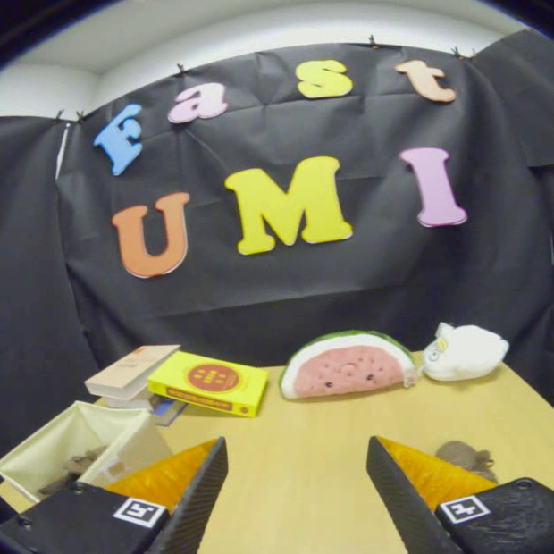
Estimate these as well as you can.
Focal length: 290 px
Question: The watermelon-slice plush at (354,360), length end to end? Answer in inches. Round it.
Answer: 11 in

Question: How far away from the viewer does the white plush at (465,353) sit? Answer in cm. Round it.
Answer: 56 cm

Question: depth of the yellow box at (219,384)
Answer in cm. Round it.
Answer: 63 cm

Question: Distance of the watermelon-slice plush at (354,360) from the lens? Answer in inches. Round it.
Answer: 24 in

